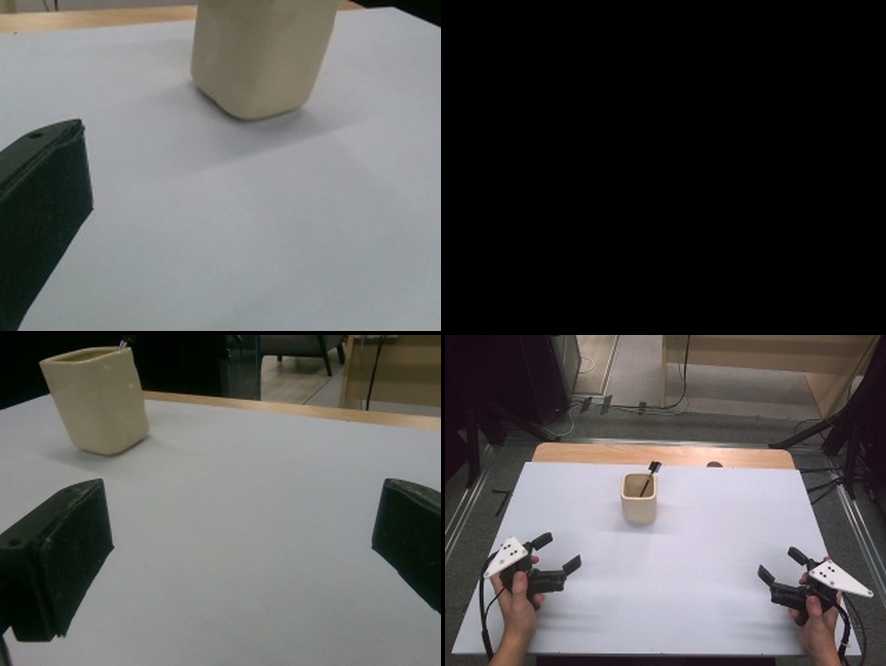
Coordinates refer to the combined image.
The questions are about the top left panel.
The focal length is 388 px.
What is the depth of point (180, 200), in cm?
21.5
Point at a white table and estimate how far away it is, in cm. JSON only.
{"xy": [237, 208], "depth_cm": 21.8}
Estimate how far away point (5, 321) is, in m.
0.060
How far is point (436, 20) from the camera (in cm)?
126.0
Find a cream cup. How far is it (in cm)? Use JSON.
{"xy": [266, 29], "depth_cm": 24.2}
